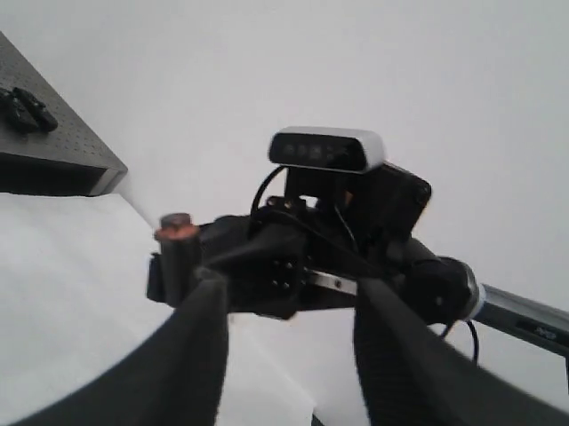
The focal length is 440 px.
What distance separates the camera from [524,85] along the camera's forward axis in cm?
72.4

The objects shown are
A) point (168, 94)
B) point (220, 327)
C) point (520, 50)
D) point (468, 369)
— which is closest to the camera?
point (468, 369)

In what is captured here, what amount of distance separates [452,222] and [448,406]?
0.76 metres

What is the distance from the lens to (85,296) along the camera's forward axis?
25.15 inches

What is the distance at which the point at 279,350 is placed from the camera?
2.882ft

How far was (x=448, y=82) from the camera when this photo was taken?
762 millimetres

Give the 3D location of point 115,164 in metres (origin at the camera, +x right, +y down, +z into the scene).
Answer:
(-0.363, -0.063, 0.943)

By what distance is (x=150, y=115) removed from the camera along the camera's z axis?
947 millimetres

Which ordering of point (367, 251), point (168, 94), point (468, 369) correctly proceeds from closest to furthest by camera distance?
point (468, 369)
point (367, 251)
point (168, 94)

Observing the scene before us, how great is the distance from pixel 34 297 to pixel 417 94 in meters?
0.67

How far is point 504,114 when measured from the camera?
0.73m

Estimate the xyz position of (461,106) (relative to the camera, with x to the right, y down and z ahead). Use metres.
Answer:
(0.302, -0.150, 0.756)

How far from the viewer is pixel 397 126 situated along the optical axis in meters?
0.79

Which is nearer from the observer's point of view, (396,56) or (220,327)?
(220,327)

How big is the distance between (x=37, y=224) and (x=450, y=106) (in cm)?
70.2

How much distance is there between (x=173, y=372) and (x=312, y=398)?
870 mm

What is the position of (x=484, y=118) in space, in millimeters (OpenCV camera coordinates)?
(336, -128, 745)

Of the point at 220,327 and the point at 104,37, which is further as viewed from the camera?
the point at 104,37

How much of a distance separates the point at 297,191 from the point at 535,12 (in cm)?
65.4

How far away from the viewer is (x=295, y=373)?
0.87 metres

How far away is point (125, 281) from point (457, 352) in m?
0.74

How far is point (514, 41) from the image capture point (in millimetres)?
727

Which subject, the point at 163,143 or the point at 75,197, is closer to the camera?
the point at 75,197
